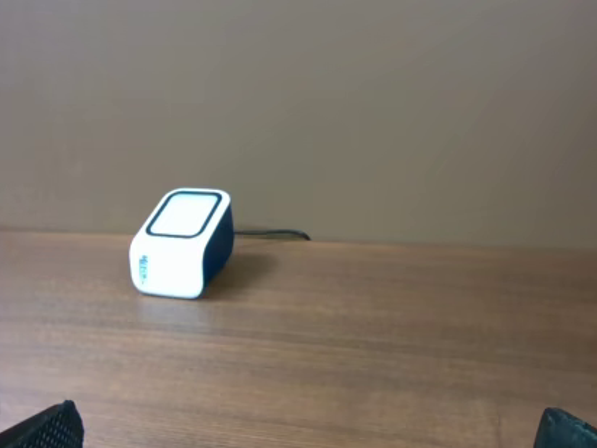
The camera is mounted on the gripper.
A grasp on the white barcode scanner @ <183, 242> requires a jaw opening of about 11.2 centimetres.
